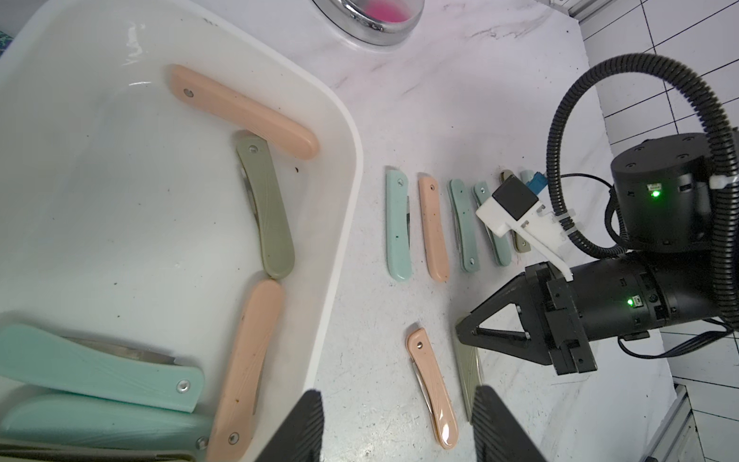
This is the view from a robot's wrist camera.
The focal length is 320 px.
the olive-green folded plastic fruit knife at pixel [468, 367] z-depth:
12.1 in
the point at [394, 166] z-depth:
12.4 in
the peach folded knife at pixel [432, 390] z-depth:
11.1 in
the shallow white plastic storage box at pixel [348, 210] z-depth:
8.1 in
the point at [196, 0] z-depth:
9.3 in
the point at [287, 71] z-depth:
7.9 in
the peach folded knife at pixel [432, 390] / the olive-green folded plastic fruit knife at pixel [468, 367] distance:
1.9 in
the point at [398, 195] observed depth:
11.8 in
